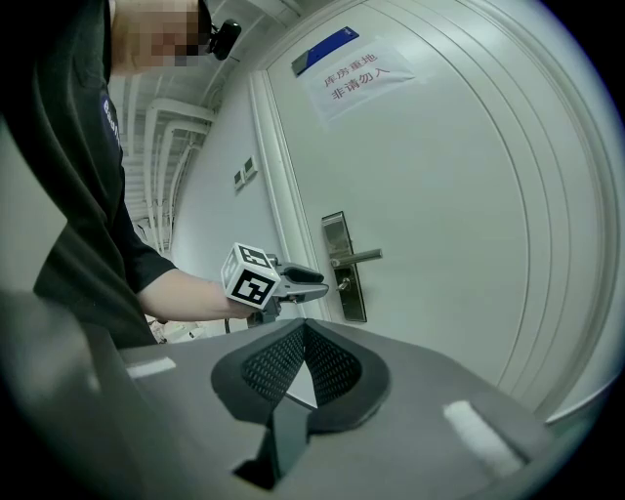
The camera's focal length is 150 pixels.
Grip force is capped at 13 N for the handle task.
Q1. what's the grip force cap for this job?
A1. 13 N

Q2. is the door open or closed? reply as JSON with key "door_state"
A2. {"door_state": "closed"}

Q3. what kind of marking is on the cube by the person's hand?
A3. black-and-white square fiducial-style markers

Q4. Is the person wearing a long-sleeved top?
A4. No, the sleeve is short and the forearm is bare.

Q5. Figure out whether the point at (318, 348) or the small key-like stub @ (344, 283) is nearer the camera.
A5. point at (318, 348)

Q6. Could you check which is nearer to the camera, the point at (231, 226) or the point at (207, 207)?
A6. point at (231, 226)

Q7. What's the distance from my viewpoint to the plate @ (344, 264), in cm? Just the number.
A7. 36.1

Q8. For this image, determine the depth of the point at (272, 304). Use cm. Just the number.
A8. 24.6

